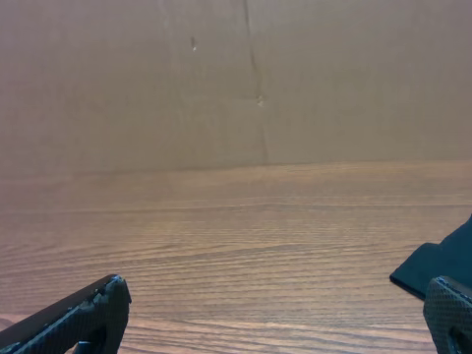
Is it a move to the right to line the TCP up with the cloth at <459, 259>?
Yes.
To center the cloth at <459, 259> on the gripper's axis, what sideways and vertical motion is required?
0.198 m right, then 0.155 m down.
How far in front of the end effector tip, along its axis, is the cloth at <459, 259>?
0.206 m.
